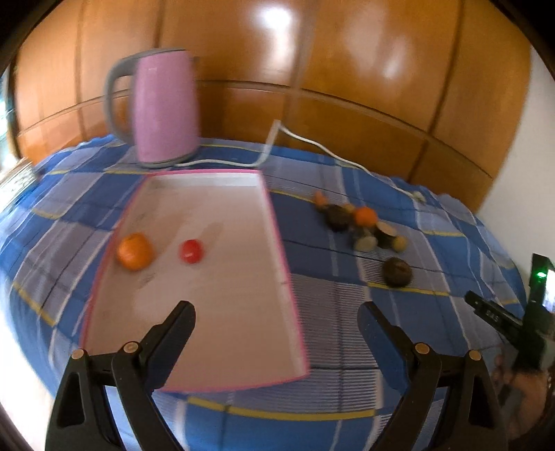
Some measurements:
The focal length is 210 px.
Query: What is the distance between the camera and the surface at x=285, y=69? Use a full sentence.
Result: The surface at x=285, y=69 lies at roughly 36.3 centimetres from the camera.
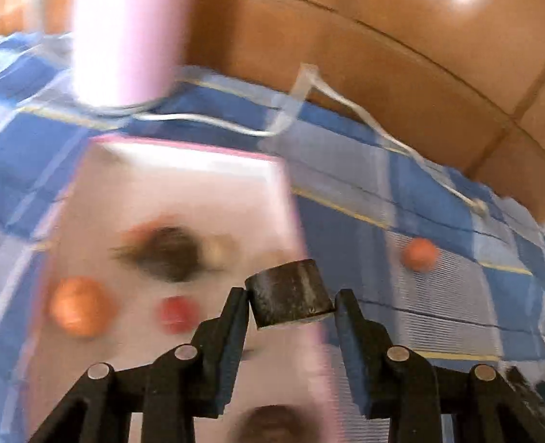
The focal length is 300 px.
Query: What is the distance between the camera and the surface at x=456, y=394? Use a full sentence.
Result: The surface at x=456, y=394 lies at roughly 5.8 centimetres from the camera.
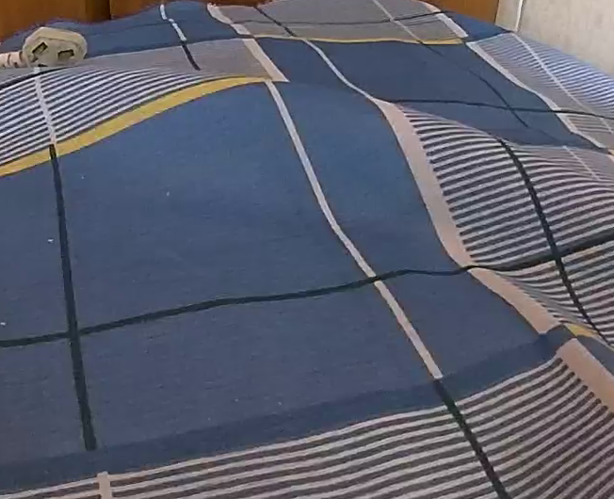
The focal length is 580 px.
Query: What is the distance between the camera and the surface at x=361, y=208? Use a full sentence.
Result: The surface at x=361, y=208 lies at roughly 20.9 centimetres from the camera.
